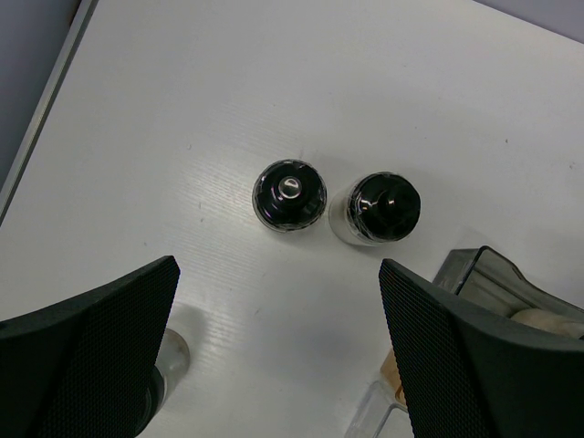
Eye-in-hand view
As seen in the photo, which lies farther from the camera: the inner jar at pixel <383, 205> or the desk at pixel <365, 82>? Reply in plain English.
the desk
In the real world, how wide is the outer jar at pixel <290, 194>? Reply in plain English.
I'd estimate 57 millimetres.
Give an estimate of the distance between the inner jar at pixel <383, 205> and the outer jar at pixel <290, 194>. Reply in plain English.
69 millimetres or so.
